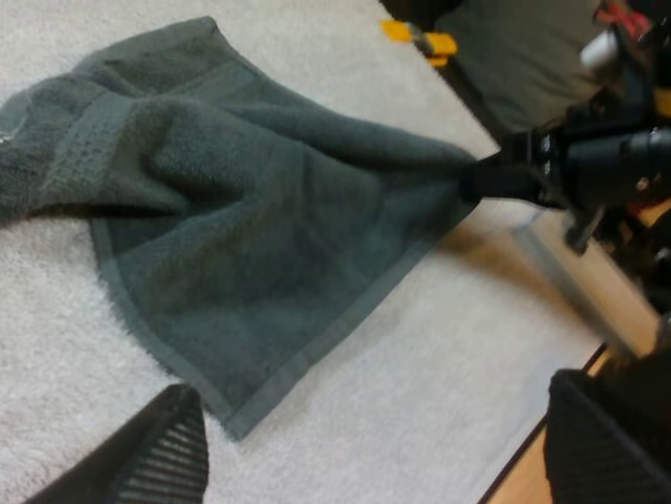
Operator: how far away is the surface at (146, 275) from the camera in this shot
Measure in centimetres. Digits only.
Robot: 35.3
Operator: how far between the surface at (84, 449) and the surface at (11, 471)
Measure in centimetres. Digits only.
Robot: 3.1
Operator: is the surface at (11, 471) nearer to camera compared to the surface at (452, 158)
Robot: Yes.
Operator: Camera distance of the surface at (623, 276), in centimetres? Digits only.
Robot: 65.1
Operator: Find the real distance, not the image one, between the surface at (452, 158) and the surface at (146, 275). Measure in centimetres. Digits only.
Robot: 23.9
